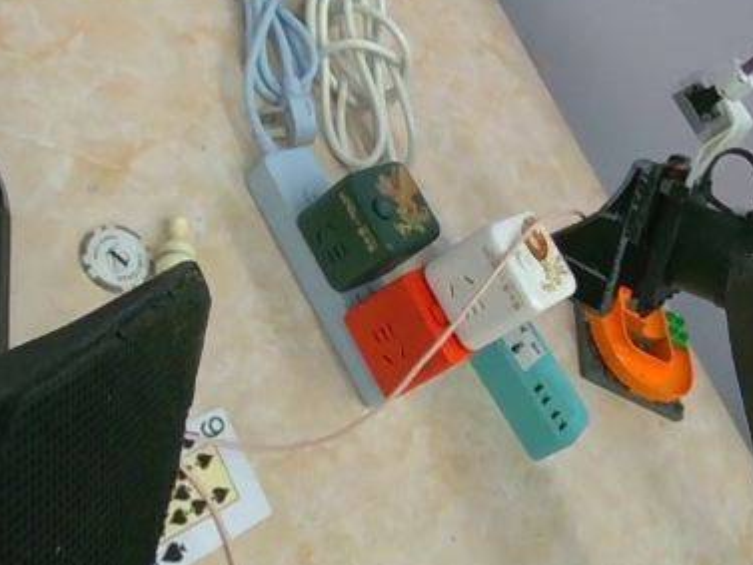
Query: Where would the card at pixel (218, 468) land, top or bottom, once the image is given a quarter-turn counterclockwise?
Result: bottom
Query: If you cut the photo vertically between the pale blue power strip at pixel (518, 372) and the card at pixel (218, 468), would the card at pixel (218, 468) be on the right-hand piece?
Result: no
